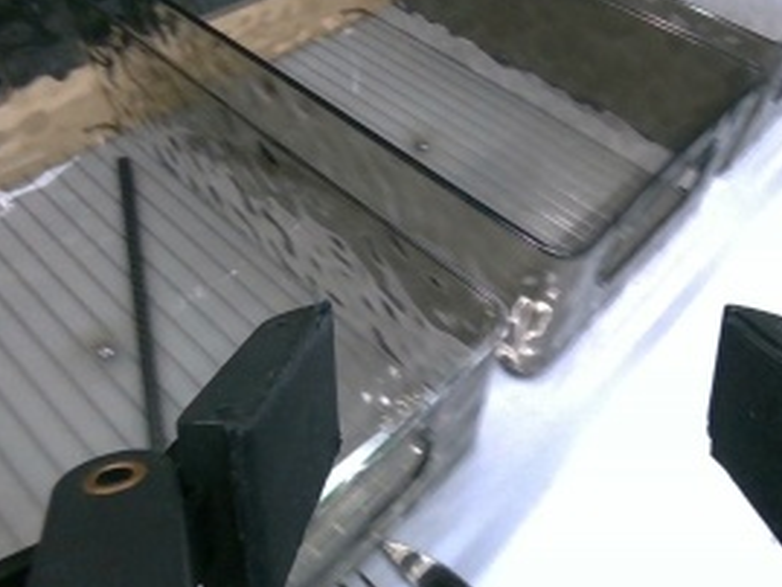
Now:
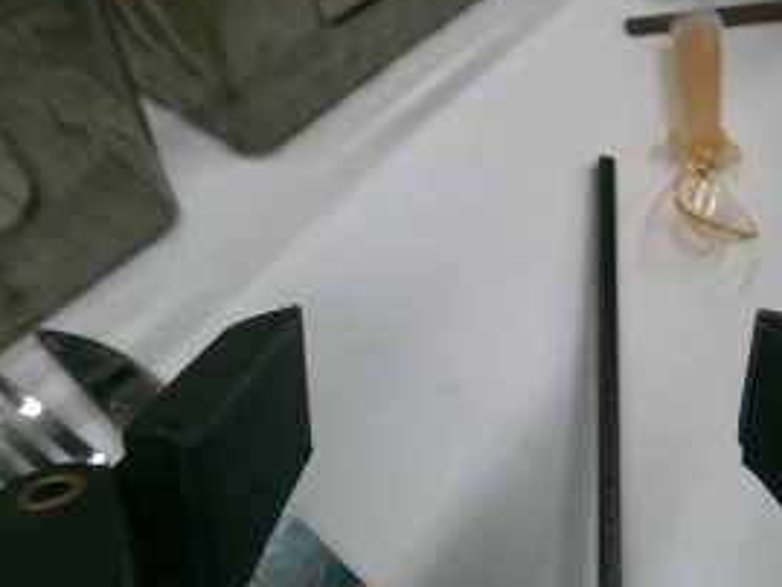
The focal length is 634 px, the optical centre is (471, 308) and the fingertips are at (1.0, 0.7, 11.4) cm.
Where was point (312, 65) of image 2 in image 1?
[580, 309]
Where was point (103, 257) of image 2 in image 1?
[431, 482]
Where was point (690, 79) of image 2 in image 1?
out of view
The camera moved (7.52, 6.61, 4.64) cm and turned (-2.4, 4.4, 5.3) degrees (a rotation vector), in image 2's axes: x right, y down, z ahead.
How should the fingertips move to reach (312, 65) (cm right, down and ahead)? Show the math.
Match in image 1: (580, 309)
Lens distortion: small
Without the rotation = (580, 309) rotated by (2.4, -4.4, -5.3) degrees = (529, 275)
Disparity in x = 529 - 312 = 217 px
Pixels from centre = 529 - 471 = 58 px
Depth = (focal length * move right - pixels from centre * move ahead) / disparity = (634 * 7.52 - 58 * 4.64) / 217 = (4767.68 - 269.12) / 217 = 4498.56 / 217 = 20.7 cm
Right of the camera = (x - centre x) * depth / focal length = (312 - 471) * 20.7 / 634 = -5.2 cm
Down from the camera = (y - centre y) * depth / focal length = (65 - 308) * 20.7 / 634 = -7.9 cm
From the fingertips = (right, down, depth) - fingertips = (-5.2, -7.9, 20.7) - (1.0, 0.7, 11.4) = (-6.2, -8.6, 9.3) cm
Between the fingers? no
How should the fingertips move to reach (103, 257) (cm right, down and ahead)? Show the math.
Match in image 1: (431, 482)
Lens distortion: small
Without the rotation = (431, 482) rotated by (2.4, -4.4, -5.3) degrees = (398, 460)
Disparity in x = 398 - 103 = 295 px
Pixels from centre = 398 - 471 = -73 px
Depth = (focal length * move right - pixels from centre * move ahead) / disparity = (634 * 7.52 - (-73) * 4.64) / 295 = (4767.68 - (-338.72)) / 295 = 5106.4 / 295 = 17.3 cm
Right of the camera = (x - centre x) * depth / focal length = (103 - 471) * 17.3 / 634 = -10.0 cm
Down from the camera = (y - centre y) * depth / focal length = (257 - 308) * 17.3 / 634 = -1.4 cm
From the fingertips = (right, down, depth) - fingertips = (-10.0, -1.4, 17.3) - (1.0, 0.7, 11.4) = (-11.0, -2.1, 5.9) cm
Between the fingers? no
